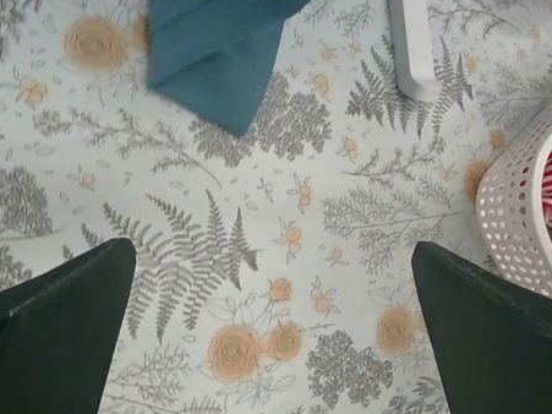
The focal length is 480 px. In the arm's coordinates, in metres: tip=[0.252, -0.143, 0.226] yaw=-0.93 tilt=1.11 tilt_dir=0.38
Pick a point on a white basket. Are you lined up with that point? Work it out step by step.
White basket: at (510, 214)
Going straight down, the gripper lands at: (139, 265)
Offset right in the picture ≈ 0.294 m
Offset up in the picture ≈ 0.045 m
Picture right, in the arm's axes = (cos(yaw), sin(yaw)) = (cos(-0.93), sin(-0.93)) = (0.598, -0.802)
Picture up, in the arm's axes = (-sin(yaw), cos(yaw)) = (0.802, 0.598)
Move = offset right * picture right + offset up * picture up = 0.294 * (0.598, -0.802) + 0.045 * (0.802, 0.598) = (0.212, -0.209) m
Target = tip + move = (0.252, -0.143) + (0.212, -0.209) = (0.464, -0.352) m
Distance to move = sqrt(0.212^2 + (-0.209)^2) = 0.298 m
Lined up (within 0.02 m)? 0.298 >= 0.02, so no
